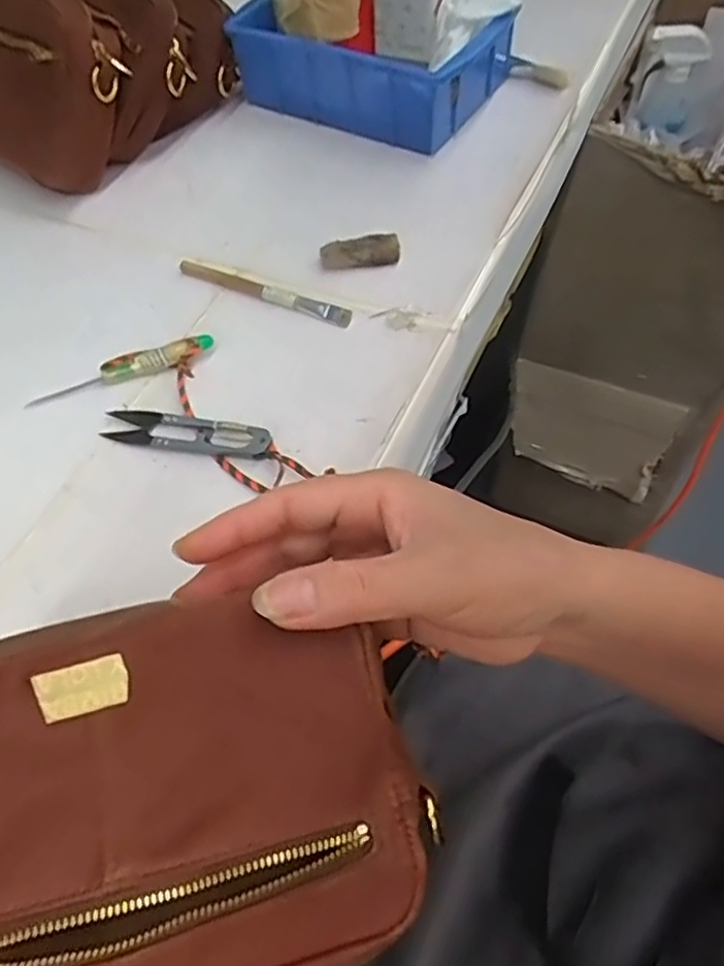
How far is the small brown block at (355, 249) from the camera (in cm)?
47.0
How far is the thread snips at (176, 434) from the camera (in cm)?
39.7
